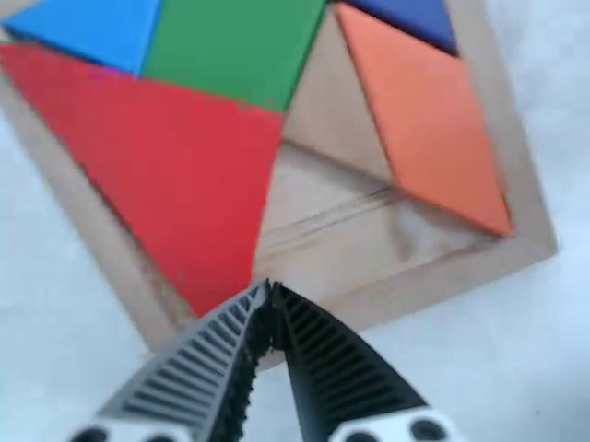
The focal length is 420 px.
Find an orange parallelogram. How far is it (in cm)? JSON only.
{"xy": [430, 129], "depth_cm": 10.7}
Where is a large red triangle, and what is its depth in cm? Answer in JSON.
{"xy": [184, 176], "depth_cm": 11.3}
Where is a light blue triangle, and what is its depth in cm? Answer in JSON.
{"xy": [97, 29], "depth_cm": 9.9}
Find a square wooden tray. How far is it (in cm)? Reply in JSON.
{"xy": [526, 241], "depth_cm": 11.6}
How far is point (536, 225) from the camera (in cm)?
11.4
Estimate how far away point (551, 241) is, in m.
0.116
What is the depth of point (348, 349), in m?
0.095
